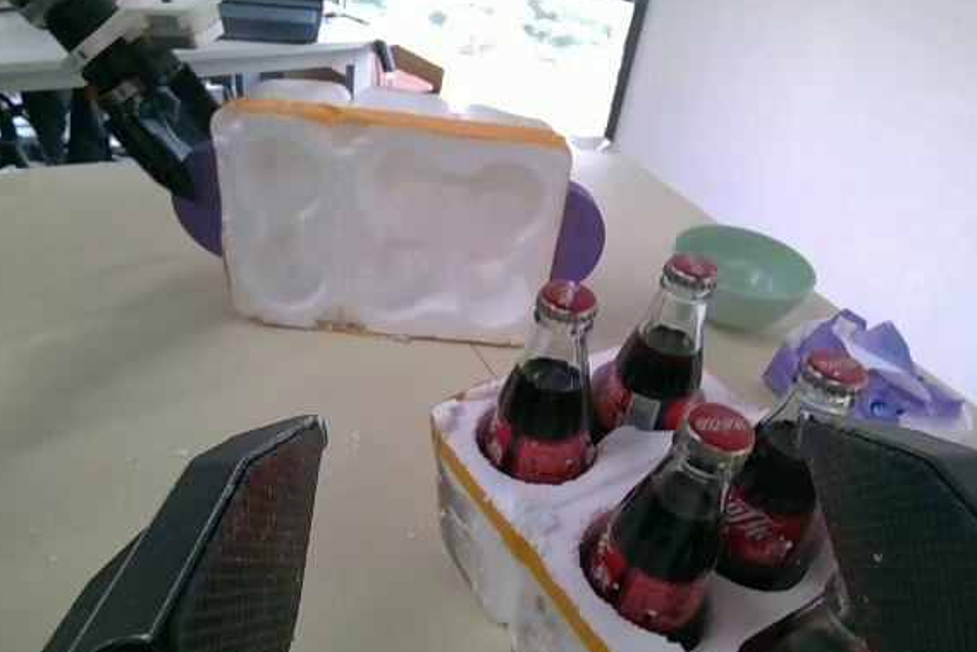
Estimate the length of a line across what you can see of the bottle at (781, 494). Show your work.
Actual span ≈ 11.5 cm
Endpoints: (757, 589), (820, 350)
Span in pixels = √((820 - 757)² + (589 - 350)²) = 247 px
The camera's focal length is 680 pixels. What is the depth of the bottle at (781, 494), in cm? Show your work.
Distance from the camera = focal length × actual span / span in pixels = 680 × 11.5 / 247 = 31.7 cm
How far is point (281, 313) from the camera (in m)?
0.550
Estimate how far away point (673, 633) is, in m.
0.293
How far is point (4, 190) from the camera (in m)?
0.721
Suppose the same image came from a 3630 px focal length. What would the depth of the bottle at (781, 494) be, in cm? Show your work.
Distance from the camera = focal length × actual span / span in pixels = 3630 × 11.5 / 247 = 169.0 cm
